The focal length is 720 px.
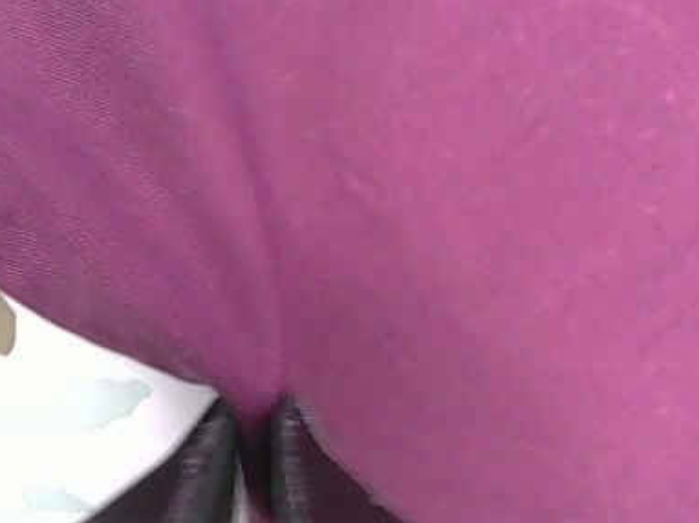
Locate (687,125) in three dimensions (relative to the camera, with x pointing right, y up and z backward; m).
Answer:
(0.072, 0.029, -0.159)

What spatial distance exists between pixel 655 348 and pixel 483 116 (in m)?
0.066

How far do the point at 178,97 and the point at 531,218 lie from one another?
3.03 inches

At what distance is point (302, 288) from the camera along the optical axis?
14.8cm

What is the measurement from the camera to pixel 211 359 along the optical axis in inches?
5.61

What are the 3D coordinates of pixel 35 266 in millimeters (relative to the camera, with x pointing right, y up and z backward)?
(-61, -1, -134)

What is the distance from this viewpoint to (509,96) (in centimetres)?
15.0

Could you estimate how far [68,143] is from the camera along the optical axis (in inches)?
5.13

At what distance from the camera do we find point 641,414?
16.7 centimetres

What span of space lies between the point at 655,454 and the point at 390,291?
2.99 inches

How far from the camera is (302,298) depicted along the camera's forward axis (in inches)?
5.83

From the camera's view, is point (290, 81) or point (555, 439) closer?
point (290, 81)

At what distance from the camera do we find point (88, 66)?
5.08 inches

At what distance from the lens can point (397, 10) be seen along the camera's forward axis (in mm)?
143

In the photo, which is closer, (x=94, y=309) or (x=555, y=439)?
(x=94, y=309)

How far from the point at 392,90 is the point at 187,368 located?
0.070 metres

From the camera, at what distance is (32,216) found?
131 millimetres

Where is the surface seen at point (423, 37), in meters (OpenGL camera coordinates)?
(0.015, 0.044, -0.145)

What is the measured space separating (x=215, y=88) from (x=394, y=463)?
8.8cm

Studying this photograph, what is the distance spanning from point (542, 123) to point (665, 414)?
74 mm
